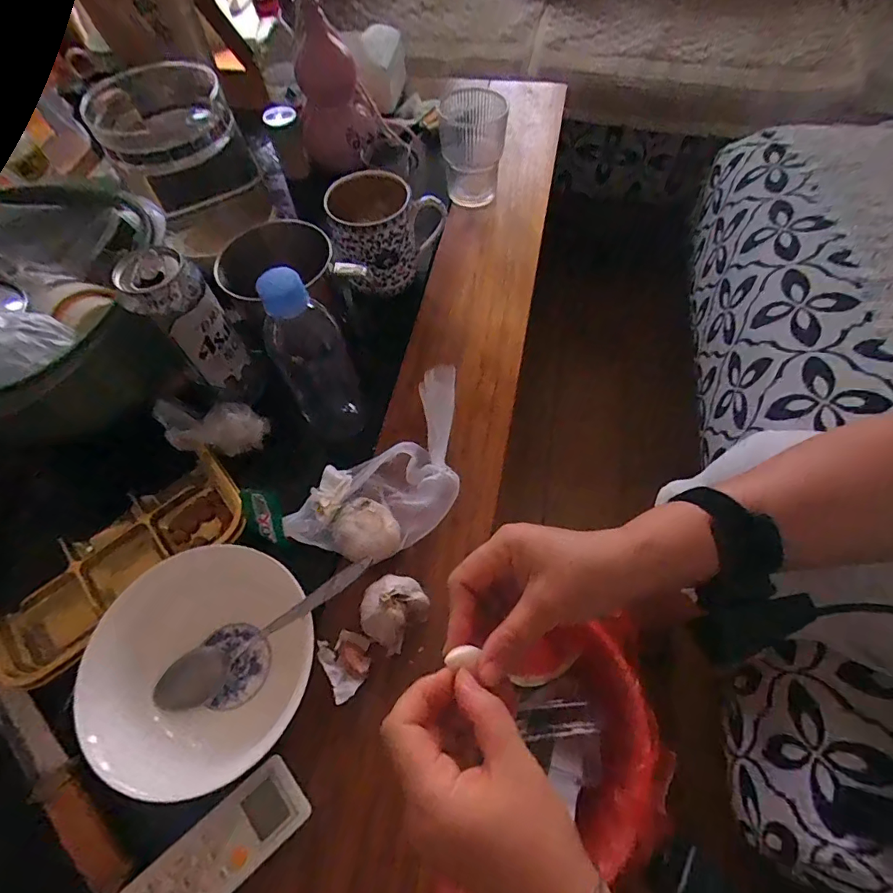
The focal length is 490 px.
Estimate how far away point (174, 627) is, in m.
0.333
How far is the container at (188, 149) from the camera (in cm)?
55.2
